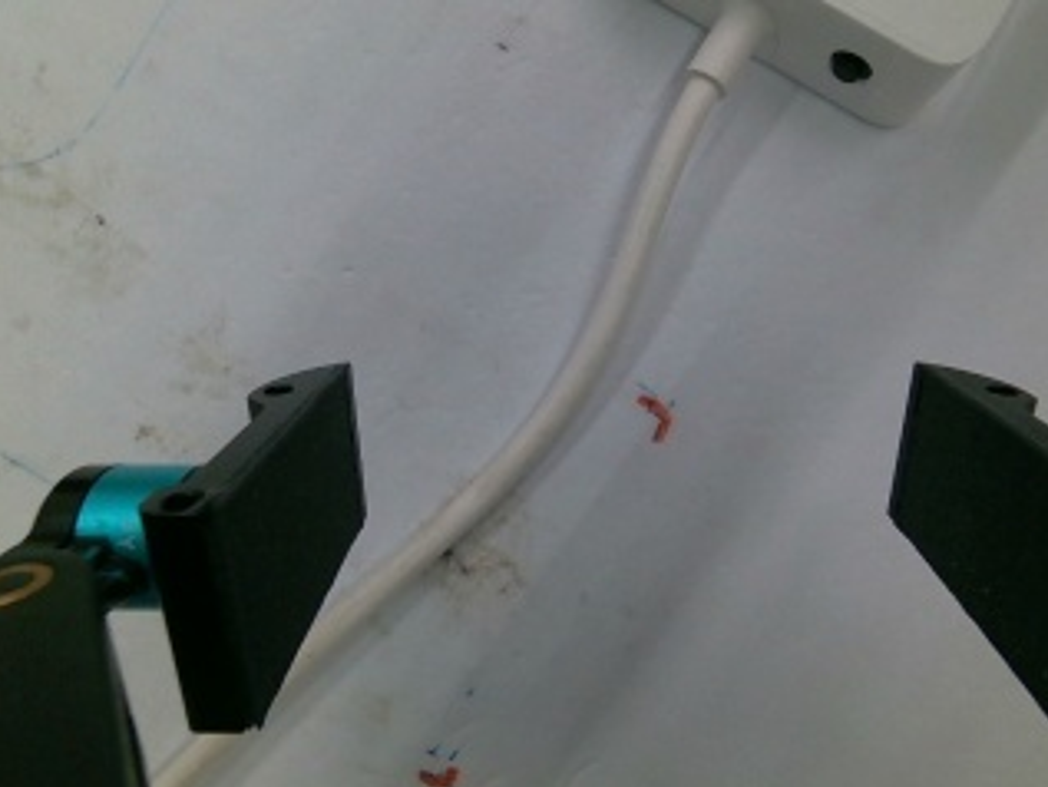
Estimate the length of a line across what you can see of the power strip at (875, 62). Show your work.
Physical span ≈ 4.2 cm
Opposite edges: (765, 62), (967, 62)
Apparent span = 967 - 765 = 202 px
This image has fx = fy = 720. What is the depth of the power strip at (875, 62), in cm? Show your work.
Distance = focal length × physical span / apparent span = 720 × 4.2 / 202 = 15.0 cm
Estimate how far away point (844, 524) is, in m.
0.159
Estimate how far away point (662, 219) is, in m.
0.157
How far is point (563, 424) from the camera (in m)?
0.161
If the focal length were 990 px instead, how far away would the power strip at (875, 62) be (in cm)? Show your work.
Distance = focal length × physical span / apparent span = 990 × 4.2 / 202 = 20.6 cm
